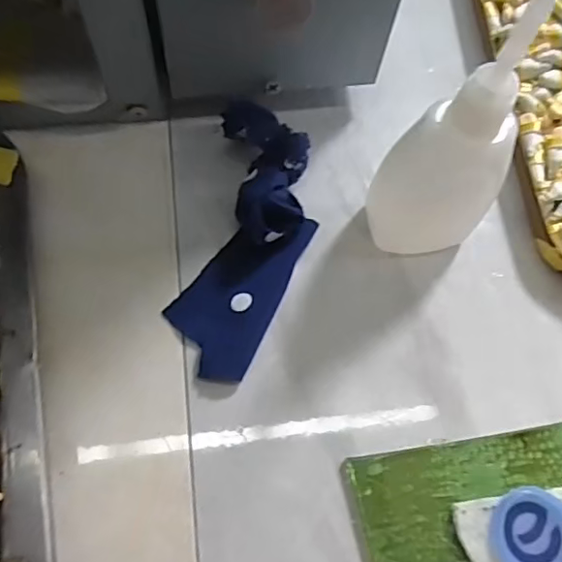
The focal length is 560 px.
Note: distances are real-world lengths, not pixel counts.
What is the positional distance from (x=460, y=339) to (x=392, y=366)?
1.12 inches

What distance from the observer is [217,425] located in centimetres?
19.3

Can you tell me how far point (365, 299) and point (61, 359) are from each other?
112 millimetres

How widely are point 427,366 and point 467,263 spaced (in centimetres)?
4.7

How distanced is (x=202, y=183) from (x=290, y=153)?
0.040 m

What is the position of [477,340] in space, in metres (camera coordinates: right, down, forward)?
(0.074, 0.023, 0.211)

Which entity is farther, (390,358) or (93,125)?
(93,125)

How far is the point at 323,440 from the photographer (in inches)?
7.66

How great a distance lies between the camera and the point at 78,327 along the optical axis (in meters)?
0.194

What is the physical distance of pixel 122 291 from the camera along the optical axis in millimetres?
206

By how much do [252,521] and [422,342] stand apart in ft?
0.291

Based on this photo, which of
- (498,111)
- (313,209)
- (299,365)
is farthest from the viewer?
(313,209)

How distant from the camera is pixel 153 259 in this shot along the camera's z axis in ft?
0.705

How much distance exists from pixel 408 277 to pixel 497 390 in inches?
2.10

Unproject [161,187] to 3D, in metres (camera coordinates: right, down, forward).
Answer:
(-0.049, -0.039, 0.229)

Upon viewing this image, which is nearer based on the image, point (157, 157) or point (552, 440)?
point (552, 440)

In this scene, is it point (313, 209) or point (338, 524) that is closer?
point (338, 524)

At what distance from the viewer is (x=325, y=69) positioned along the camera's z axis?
228 millimetres

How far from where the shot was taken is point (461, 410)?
0.201 metres

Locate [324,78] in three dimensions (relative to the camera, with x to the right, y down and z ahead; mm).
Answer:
(18, -84, 232)

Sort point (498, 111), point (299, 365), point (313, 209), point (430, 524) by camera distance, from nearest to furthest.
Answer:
1. point (498, 111)
2. point (430, 524)
3. point (299, 365)
4. point (313, 209)

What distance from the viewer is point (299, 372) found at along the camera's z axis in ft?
0.665

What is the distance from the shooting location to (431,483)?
0.618 feet
